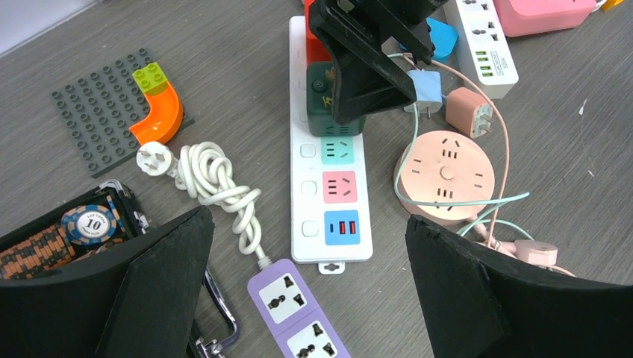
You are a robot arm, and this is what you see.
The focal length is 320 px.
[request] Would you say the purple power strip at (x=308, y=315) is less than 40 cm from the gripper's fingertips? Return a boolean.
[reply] True
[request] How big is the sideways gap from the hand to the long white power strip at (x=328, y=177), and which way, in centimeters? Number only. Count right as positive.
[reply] 1.6
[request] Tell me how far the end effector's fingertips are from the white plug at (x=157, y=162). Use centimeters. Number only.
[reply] 23.8
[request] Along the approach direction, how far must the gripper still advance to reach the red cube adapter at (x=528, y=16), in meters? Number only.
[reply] 0.326
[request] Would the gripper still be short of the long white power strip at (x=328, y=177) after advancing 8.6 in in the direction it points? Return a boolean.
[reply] False
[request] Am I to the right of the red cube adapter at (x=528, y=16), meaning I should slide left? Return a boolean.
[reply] False
